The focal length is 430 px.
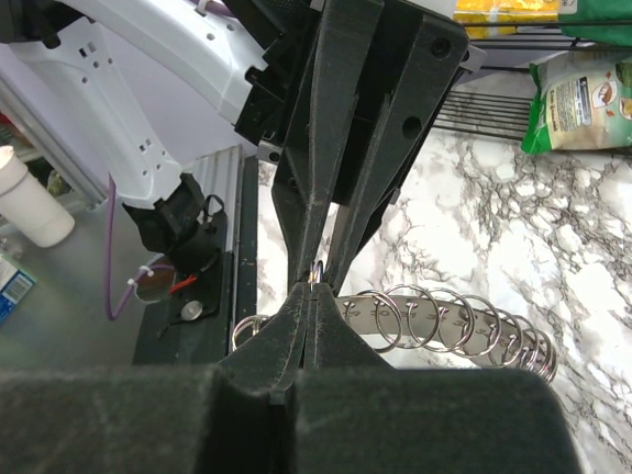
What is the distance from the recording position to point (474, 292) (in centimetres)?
45.3

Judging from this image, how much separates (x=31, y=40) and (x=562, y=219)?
21.50 inches

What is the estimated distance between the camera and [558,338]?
391 mm

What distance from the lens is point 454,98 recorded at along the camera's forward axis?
0.71 meters

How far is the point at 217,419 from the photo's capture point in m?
0.04

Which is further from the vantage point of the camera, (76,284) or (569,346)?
(76,284)

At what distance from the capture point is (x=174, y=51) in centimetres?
31.1

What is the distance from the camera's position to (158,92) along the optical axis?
0.75 meters

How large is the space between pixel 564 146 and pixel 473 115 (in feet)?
0.59

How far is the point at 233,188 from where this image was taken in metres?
0.74

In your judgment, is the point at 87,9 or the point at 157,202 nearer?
the point at 87,9

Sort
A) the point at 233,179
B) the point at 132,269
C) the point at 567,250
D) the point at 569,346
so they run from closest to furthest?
the point at 569,346, the point at 567,250, the point at 132,269, the point at 233,179

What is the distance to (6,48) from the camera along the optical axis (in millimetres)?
668

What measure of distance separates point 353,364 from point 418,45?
5.27 inches

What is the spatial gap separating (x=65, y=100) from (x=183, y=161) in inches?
17.10

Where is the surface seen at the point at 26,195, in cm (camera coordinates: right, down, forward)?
(-47.7, -6.8, 72.1)

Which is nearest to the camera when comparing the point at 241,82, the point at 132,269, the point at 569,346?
the point at 241,82

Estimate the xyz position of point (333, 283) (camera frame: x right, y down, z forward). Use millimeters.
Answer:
(7, 18, 171)

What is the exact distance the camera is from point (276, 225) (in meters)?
0.63

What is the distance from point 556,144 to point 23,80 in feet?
2.60

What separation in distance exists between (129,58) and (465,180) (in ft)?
1.84

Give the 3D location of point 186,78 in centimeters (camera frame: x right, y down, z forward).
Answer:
(-9.7, -11.9, 32.4)

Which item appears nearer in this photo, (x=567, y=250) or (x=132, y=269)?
(x=567, y=250)
